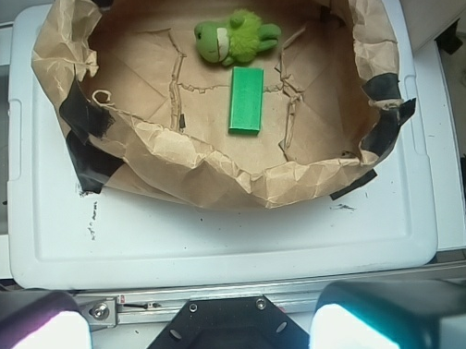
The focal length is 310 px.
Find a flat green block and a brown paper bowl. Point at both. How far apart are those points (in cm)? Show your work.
Flat green block: at (245, 100), depth ≈ 28.2 cm
Brown paper bowl: at (186, 166), depth ≈ 18.6 cm
Gap across the image ≈ 9.1 cm
Depth gap = 28.2 − 18.6 = 9.6 cm
Total distance = √(gap across the image² + depth gap²) = √(9.1² + 9.6²) = 13.2 cm
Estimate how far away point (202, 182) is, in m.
0.195
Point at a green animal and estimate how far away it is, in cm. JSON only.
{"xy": [234, 39], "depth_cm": 26.9}
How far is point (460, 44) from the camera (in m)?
0.291
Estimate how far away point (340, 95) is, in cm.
28.4
